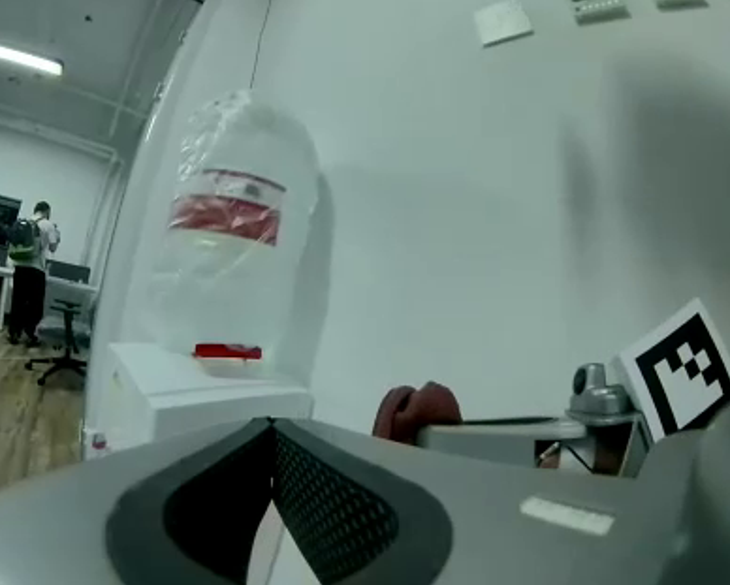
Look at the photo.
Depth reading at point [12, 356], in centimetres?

122.2 cm

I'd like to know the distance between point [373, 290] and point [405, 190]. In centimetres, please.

16.6 cm

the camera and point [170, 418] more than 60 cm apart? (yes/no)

No

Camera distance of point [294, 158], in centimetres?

42.5 cm

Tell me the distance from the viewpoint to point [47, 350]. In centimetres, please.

152.2 cm

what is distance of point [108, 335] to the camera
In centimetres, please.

65.8 cm

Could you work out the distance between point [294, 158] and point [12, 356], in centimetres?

311.3 cm

